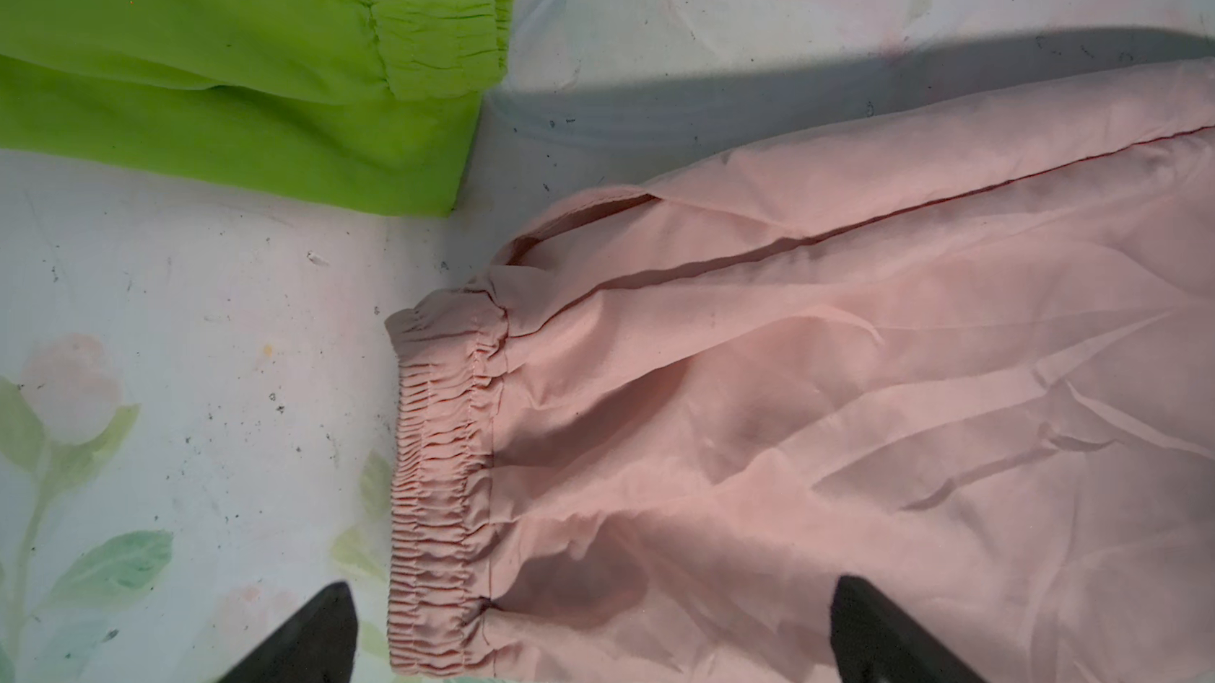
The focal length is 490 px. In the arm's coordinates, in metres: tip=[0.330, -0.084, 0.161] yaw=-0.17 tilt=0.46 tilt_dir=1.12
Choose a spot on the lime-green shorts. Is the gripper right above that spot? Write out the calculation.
Lime-green shorts: pixel (217, 14)
Going straight down, the gripper lands at: (551, 435)
Gap right in the image ≈ -0.120 m
Gap up in the image ≈ 0.152 m
Image right, in the arm's axes = (cos(yaw), sin(yaw)) = (cos(-0.17), sin(-0.17)) = (0.986, -0.169)
Image up, in the arm's axes = (-sin(yaw), cos(yaw)) = (0.169, 0.986)
Move = gap right × image right + gap up × image up = -0.120 × (0.986, -0.169) + 0.152 × (0.169, 0.986) = (-0.093, 0.170) m
New position = tip + move = (0.330, -0.084) + (-0.093, 0.170) = (0.237, 0.086) m
Distance to move = √((-0.093)² + 0.170²) = 0.194 m
Lined up (within 0.02 m)? 0.194 ≥ 0.02, so no
